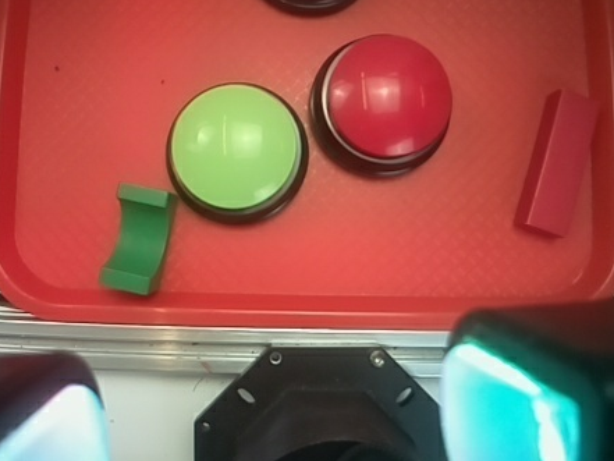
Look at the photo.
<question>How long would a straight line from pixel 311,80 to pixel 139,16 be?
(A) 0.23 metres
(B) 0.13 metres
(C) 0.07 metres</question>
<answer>(B)</answer>
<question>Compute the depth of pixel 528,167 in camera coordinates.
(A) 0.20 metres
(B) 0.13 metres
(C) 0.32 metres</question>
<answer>(C)</answer>
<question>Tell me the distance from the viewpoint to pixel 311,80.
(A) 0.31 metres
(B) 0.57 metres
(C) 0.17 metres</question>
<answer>(A)</answer>
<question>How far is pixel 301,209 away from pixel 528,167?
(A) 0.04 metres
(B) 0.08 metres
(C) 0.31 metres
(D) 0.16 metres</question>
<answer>(D)</answer>
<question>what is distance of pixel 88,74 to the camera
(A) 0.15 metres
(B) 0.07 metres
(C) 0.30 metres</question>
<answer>(C)</answer>
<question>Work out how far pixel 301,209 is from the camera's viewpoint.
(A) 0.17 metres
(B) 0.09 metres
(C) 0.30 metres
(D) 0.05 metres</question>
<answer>(C)</answer>
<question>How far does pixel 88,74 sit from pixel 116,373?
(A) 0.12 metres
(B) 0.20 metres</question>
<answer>(B)</answer>
